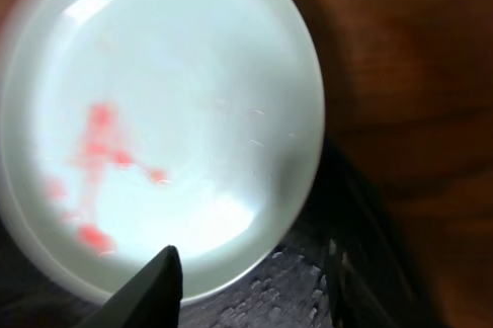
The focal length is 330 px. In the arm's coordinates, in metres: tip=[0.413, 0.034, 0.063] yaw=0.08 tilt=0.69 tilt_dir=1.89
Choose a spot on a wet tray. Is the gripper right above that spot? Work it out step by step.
Wet tray: at (268, 293)
Where the gripper would land: (271, 254)
Offset right in the image ≈ -0.001 m
Offset up in the image ≈ -0.017 m
Image right, in the arm's axes = (cos(yaw), sin(yaw)) = (cos(0.08), sin(0.08)) = (0.997, 0.080)
Image up, in the arm's axes = (-sin(yaw), cos(yaw)) = (-0.080, 0.997)
Move = offset right × image right + offset up × image up = -0.001 × (0.997, 0.080) + (-0.017) × (-0.080, 0.997) = (0.000, -0.017) m
Target = tip + move = (0.413, 0.034) + (0.000, -0.017) = (0.413, 0.017) m
Distance to move = √(0.000² + (-0.017)²) = 0.017 m
Lined up (within 0.02 m)? 0.017 < 0.02, so yes
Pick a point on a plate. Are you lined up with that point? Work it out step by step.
Plate: at (152, 120)
Where the gripper would land: (271, 254)
Offset right in the image ≈ -0.061 m
Offset up in the image ≈ 0.067 m
Image right, in the arm's axes = (cos(yaw), sin(yaw)) = (cos(0.08), sin(0.08)) = (0.997, 0.080)
Image up, in the arm's axes = (-sin(yaw), cos(yaw)) = (-0.080, 0.997)
Move = offset right × image right + offset up × image up = -0.061 × (0.997, 0.080) + 0.067 × (-0.080, 0.997) = (-0.066, 0.062) m
Target = tip + move = (0.413, 0.034) + (-0.066, 0.062) = (0.347, 0.096) m
Distance to move = √((-0.066)² + 0.062²) = 0.091 m
Lined up (within 0.02 m)? 0.091 ≥ 0.02, so no
